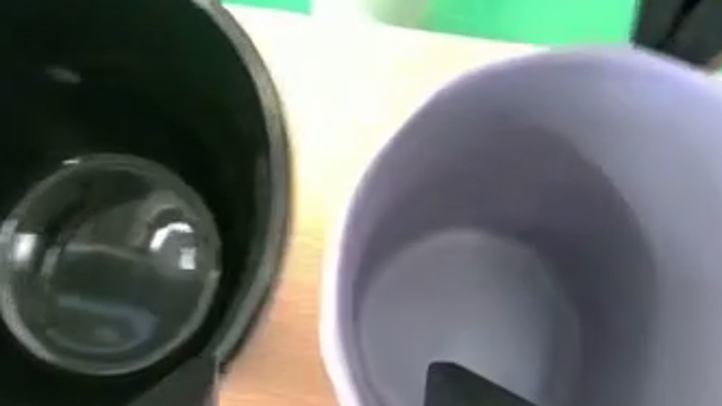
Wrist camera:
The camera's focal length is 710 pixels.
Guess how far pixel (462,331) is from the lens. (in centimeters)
Close to 21.0 centimeters.

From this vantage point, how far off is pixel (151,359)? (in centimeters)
That's 19.5 centimeters.

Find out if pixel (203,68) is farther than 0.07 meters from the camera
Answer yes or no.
Yes

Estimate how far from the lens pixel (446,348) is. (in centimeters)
The camera is 20.8 centimeters from pixel (446,348).

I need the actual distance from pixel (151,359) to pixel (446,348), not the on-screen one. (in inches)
About 3.4 inches apart.

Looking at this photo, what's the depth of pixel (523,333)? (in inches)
The depth is 8.3 inches.

